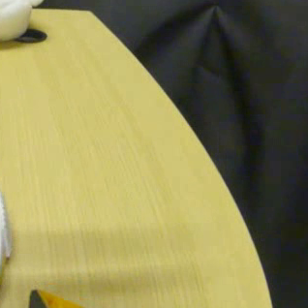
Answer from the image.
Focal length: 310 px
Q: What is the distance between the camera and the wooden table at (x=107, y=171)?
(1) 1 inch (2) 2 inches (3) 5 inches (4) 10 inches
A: 4
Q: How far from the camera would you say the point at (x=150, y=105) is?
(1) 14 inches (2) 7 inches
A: 1
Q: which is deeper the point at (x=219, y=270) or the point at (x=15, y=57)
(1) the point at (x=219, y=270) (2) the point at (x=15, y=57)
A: 2
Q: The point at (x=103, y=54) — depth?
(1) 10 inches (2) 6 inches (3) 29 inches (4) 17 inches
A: 4
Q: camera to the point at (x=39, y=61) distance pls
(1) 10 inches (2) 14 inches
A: 2
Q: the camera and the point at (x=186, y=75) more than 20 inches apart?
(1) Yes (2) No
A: 1
